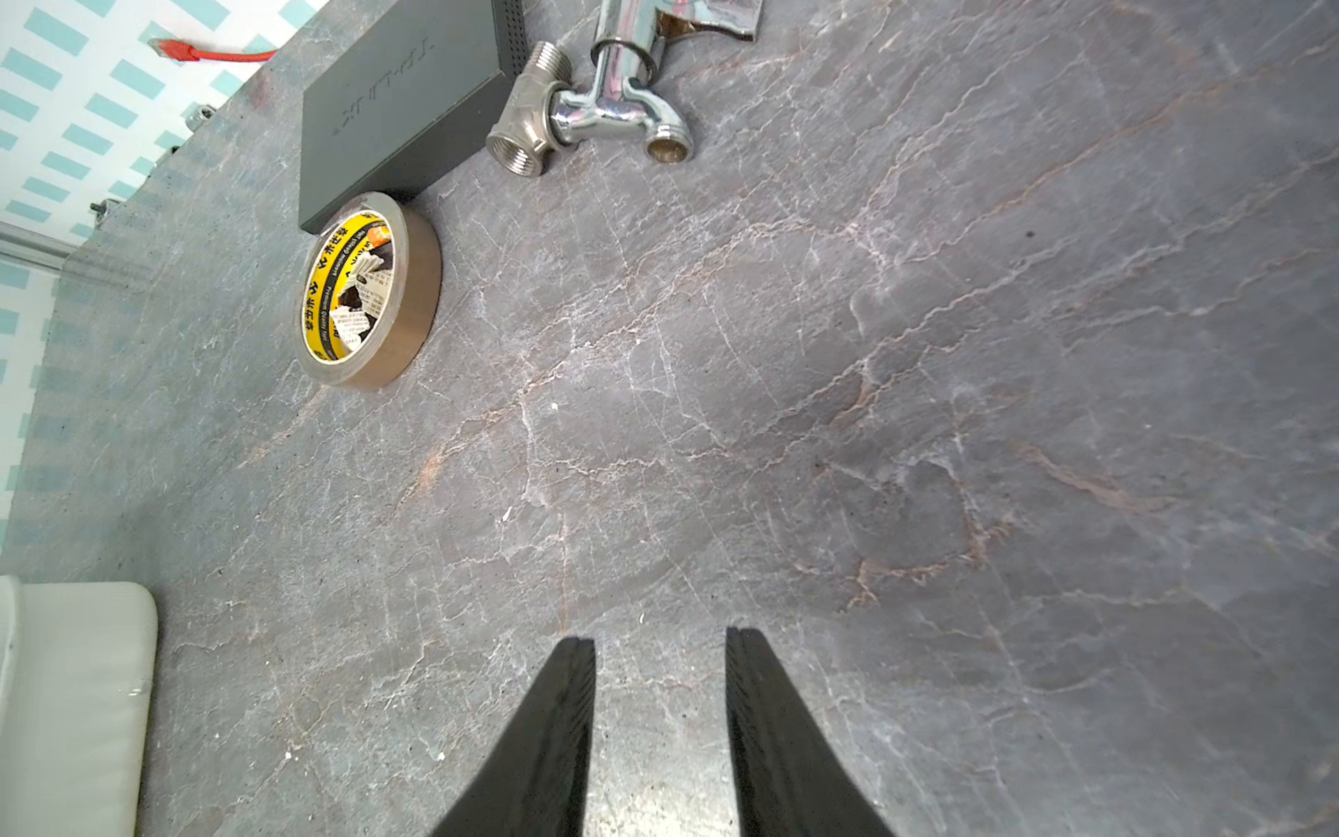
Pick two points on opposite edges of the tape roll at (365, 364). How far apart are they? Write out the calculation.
Actual size ≈ 9.5 cm
Edges: (343, 385), (395, 202)
Apparent size = √((395 − 343)² + (385 − 202)²) = 190 px
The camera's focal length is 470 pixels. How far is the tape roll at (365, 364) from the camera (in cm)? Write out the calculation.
Depth = focal length × actual size ÷ apparent size = 470 × 9.5 ÷ 190 = 23.5 cm
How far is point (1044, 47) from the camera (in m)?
0.144
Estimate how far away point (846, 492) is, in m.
0.146
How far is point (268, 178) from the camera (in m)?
0.381
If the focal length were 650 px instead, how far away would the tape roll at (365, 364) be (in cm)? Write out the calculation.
Depth = focal length × actual size ÷ apparent size = 650 × 9.5 ÷ 190 = 32.5 cm
